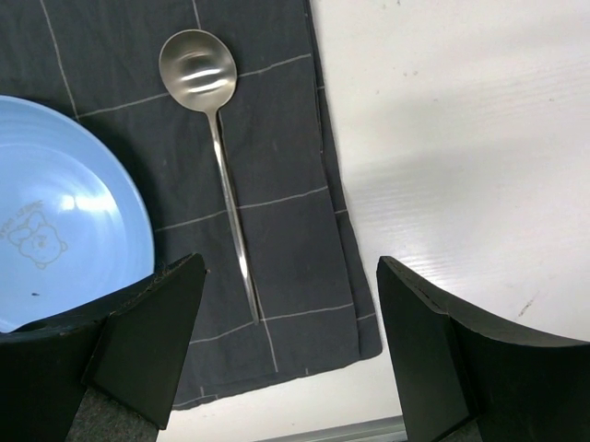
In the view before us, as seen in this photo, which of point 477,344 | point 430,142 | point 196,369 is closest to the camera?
point 477,344

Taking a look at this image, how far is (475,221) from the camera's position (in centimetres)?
27.3

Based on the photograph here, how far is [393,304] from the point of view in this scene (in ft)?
0.411

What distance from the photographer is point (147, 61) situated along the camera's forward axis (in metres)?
0.246

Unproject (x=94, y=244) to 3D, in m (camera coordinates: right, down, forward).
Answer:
(-0.156, 0.020, 0.269)

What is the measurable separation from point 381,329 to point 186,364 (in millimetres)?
157

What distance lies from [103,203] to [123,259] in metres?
0.044

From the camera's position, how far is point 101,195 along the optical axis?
10.31 inches

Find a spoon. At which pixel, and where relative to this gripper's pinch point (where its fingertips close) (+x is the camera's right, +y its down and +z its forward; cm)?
(221, 157), offset (-5.2, -6.3, 10.7)

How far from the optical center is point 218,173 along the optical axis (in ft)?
0.852

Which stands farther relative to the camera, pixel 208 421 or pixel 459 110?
pixel 208 421

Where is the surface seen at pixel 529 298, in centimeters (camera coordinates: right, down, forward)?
(18.1, 6.4, 28.6)

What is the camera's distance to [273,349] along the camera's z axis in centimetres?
28.6

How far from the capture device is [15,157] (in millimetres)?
255

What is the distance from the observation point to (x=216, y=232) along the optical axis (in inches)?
10.52

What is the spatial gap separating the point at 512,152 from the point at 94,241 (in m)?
0.316

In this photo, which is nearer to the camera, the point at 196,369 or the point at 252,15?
the point at 252,15

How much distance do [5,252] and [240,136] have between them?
0.199 m
